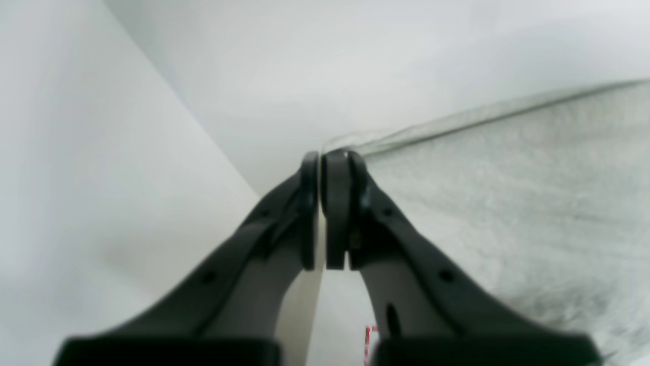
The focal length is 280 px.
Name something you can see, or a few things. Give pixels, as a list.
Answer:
- cloth (508, 204)

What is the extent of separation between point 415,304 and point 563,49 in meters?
0.515

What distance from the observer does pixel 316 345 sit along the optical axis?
26.60 inches

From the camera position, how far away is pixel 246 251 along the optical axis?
2.72 inches

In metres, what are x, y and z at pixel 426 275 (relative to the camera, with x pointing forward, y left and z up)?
(0.063, -0.022, -0.020)

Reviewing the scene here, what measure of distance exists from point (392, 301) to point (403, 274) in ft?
0.044

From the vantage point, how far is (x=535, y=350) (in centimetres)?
4.0

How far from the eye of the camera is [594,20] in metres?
0.372

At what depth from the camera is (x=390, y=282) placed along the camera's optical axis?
0.259ft

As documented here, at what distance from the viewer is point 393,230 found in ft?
0.254

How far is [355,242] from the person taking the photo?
9.8 centimetres

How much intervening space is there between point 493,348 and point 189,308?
0.054 meters

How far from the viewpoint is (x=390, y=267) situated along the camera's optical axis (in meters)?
0.079

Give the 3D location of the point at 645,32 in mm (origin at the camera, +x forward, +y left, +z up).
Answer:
(369, -436, 213)
